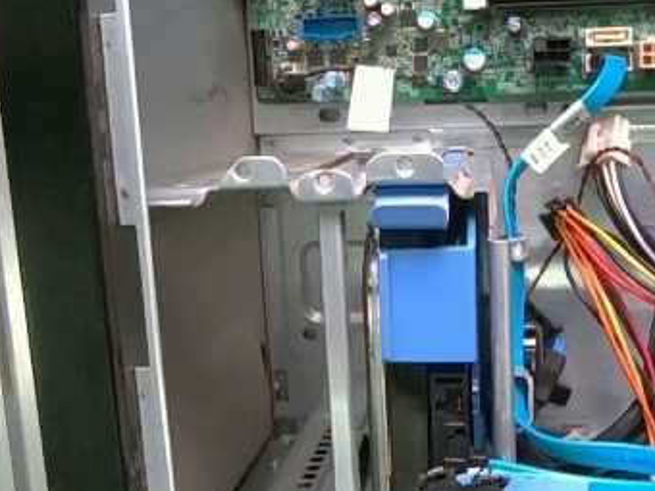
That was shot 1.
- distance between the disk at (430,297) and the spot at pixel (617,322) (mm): 110
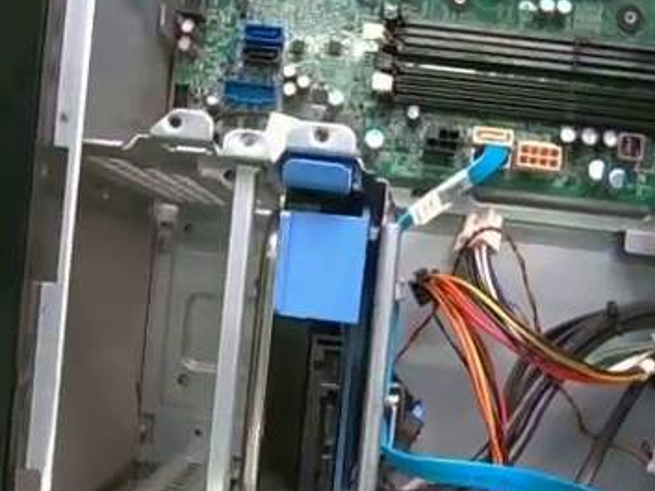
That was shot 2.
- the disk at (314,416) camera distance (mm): 187
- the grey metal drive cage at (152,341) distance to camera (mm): 343
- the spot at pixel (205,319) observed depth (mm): 344
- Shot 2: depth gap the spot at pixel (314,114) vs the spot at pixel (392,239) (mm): 137
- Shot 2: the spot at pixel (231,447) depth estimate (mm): 187
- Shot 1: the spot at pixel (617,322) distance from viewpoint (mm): 250
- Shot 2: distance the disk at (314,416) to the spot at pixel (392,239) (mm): 50
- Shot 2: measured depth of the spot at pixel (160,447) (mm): 338
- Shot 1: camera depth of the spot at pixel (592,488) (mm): 174
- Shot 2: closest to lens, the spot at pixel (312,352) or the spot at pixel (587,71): spot at pixel (312,352)
